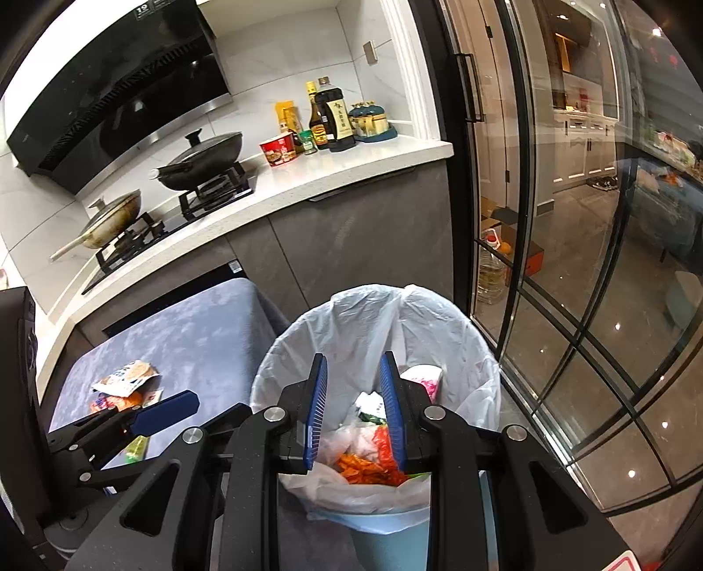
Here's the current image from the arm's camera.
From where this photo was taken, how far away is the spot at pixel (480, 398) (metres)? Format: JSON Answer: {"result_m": 0.202}
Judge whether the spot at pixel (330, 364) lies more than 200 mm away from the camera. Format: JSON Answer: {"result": true}
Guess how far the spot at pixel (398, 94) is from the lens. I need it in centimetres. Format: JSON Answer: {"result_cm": 69.1}
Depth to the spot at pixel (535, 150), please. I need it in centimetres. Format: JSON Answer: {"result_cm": 40.8}
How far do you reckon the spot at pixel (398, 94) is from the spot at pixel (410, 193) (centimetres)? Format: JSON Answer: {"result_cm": 36.8}
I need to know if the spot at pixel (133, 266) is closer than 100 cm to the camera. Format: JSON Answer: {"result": true}
